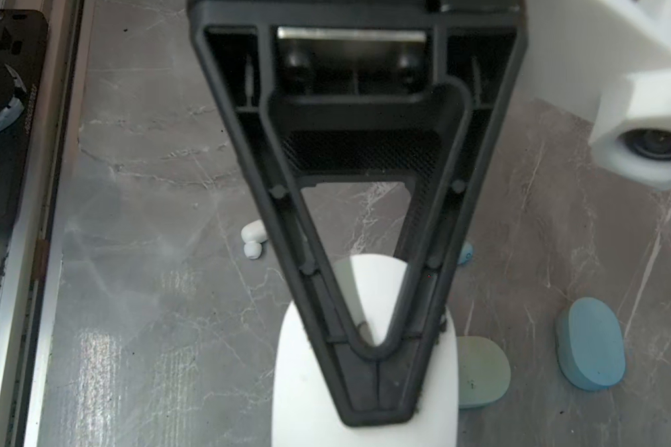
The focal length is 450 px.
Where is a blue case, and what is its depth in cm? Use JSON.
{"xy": [590, 342], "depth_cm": 30.8}
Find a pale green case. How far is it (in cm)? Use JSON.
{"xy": [483, 371], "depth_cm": 28.4}
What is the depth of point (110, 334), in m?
0.282
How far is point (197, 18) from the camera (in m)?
0.079
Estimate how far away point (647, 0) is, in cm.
11.8
